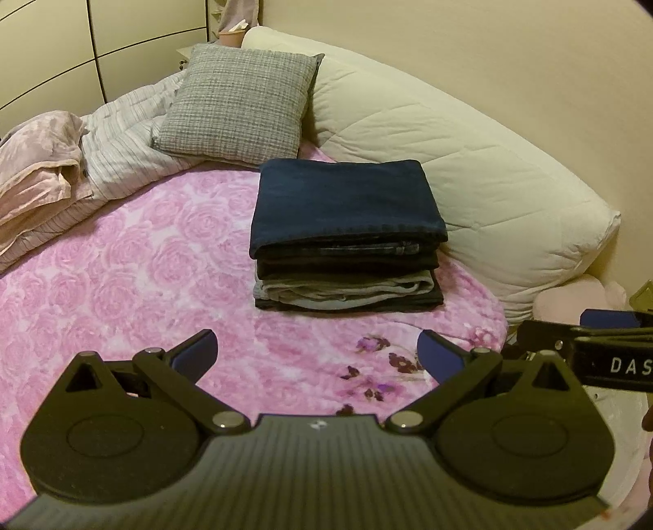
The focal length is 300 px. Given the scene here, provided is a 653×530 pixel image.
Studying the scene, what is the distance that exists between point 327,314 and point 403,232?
0.198 meters

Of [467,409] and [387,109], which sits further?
[387,109]

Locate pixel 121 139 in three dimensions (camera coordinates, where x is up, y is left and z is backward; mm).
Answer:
(378, 576, -682)

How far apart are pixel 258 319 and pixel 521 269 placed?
1.691 feet

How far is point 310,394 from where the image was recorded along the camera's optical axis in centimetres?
45.5

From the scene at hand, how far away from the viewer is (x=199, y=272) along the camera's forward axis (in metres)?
0.570

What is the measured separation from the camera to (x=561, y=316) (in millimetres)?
474

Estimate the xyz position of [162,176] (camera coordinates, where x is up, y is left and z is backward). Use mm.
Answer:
(254, 430, -719)

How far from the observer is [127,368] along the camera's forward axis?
0.082m

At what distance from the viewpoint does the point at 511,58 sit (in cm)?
44.9

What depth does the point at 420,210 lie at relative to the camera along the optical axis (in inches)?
18.98

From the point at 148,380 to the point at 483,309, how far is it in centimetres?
61.0

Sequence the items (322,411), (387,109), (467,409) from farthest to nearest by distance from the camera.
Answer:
1. (387,109)
2. (322,411)
3. (467,409)

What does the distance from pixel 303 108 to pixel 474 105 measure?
0.459 meters

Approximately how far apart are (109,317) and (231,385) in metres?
0.279

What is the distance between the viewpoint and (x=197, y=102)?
666mm

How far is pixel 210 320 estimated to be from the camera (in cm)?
51.2

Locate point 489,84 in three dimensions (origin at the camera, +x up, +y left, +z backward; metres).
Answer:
(0.428, -0.386, -0.527)

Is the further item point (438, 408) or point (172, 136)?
point (172, 136)

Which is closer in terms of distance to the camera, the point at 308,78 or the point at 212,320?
the point at 212,320

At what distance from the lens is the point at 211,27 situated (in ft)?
3.802

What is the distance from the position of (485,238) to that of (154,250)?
69.1 centimetres

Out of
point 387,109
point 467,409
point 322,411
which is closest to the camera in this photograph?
point 467,409
